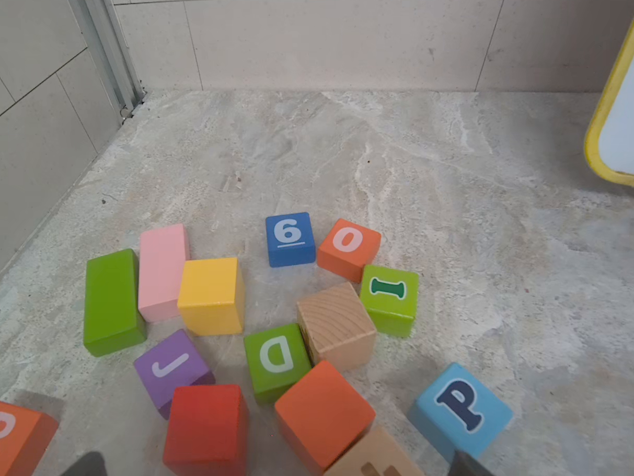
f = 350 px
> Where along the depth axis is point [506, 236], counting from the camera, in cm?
23.3cm
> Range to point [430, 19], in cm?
36.3cm
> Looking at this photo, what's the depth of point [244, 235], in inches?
9.4in
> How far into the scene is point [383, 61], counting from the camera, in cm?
38.6cm
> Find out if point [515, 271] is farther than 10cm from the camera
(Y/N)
Y
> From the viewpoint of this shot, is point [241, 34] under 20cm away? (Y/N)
N
